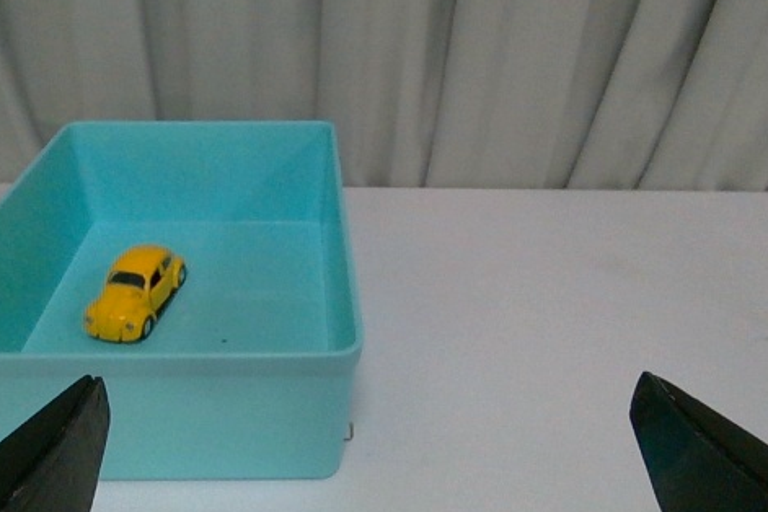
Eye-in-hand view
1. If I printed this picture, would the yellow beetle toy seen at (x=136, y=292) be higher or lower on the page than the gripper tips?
higher
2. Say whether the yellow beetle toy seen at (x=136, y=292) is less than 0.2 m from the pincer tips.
no
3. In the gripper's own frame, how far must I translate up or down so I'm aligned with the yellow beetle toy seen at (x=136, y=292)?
0.191 m down
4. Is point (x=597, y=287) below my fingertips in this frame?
no
